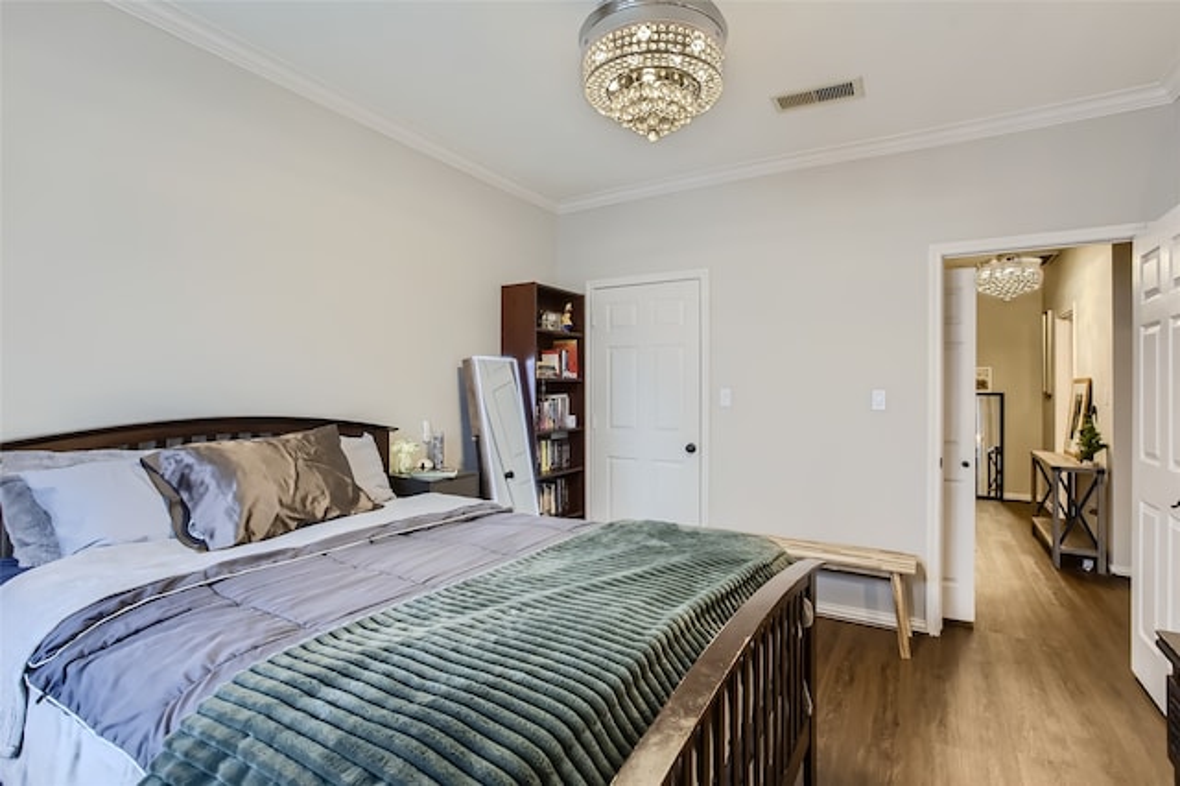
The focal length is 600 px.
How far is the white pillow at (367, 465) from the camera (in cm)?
270.5
